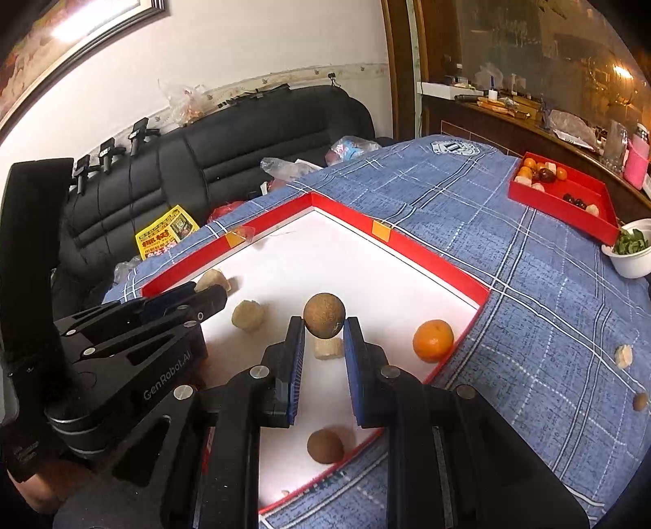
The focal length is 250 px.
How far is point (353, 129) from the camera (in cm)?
110.4
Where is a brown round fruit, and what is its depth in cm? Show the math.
Pixel: (324, 313)
Edge pixels: (324, 293), (324, 339)
Apparent span = 339 - 293 = 46 px
Real span ≈ 2.2 cm
Depth = focal length * real span / apparent span = 250 * 2.2 / 46 = 12.0 cm
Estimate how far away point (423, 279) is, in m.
0.232
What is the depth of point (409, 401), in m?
0.060
